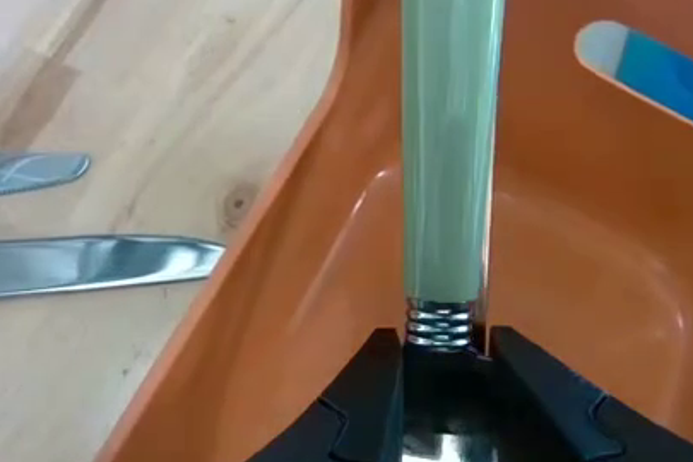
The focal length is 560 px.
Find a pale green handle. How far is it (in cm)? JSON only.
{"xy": [454, 130], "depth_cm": 8.2}
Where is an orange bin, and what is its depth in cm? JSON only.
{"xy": [678, 284], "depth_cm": 17.3}
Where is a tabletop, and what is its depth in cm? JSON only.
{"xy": [60, 406], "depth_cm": 14.2}
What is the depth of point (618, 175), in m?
0.161
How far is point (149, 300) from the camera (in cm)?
15.4
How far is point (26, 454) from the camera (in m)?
0.138
